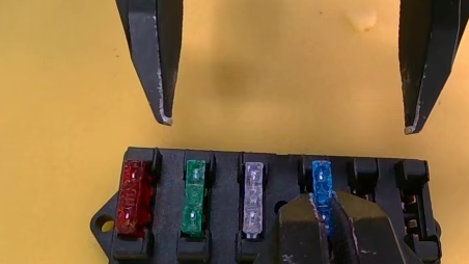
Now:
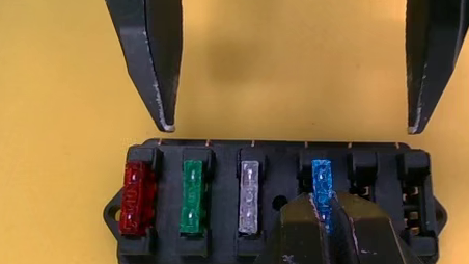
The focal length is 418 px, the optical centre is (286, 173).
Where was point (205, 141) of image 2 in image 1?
[205, 150]
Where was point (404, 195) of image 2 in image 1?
[402, 204]
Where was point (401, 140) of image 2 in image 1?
[398, 156]
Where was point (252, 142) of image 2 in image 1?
[254, 151]
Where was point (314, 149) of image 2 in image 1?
[317, 157]
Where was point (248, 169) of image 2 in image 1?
[252, 171]
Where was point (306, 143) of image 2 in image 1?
[307, 154]
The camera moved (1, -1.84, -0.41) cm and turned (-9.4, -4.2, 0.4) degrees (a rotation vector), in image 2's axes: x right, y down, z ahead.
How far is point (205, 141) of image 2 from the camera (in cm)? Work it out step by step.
Match in image 1: (205, 150)
Lens distortion: small
Corrected for the turn = (205, 150) rotated by (9.4, 4.2, -0.4) degrees = (235, 81)
Disparity in y = 81 - 141 = -60 px
Pixels from centre = 81 - 173 = -92 px
Depth = (focal length * move down - pixels from centre * move ahead) / disparity = (418 * (-1.84) - (-92) * (-0.41)) / (-60) = (-769.12 - 37.72) / (-60) = -806.84 / (-60) = 13.4 cm
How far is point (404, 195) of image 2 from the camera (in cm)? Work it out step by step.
Match in image 1: (402, 204)
Lens distortion: small
Corrected for the turn = (402, 204) rotated by (9.4, 4.2, -0.4) degrees = (436, 134)
Disparity in y = 134 - 195 = -61 px
Pixels from centre = 134 - 173 = -39 px
Depth = (focal length * move down - pixels from centre * move ahead) / disparity = (418 * (-1.84) - (-39) * (-0.41)) / (-61) = (-769.12 - 15.99) / (-61) = -785.11 / (-61) = 12.9 cm
